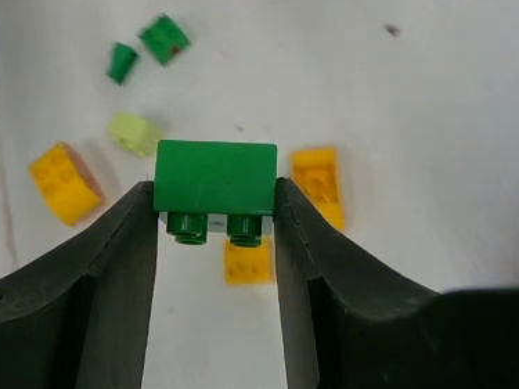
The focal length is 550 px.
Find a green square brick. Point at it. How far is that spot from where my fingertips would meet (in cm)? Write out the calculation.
Where the fingertips would meet: pixel (217, 192), depth ≈ 14.9 cm
Green square brick: pixel (201, 176), depth ≈ 14.3 cm
Forward = object depth - fingertip depth = 14.3 - 14.9 = -0.6 cm
Right of the fingertips ≈ -0.4 cm
Down from the fingertips ≈ -0.5 cm
Straight-line distance = √(forward² + right² + down²) = √((-0.6)² + (-0.4)² + (-0.5)²) = 0.9 cm
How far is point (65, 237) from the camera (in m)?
0.434
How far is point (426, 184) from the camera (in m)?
0.376
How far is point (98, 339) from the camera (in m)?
0.082
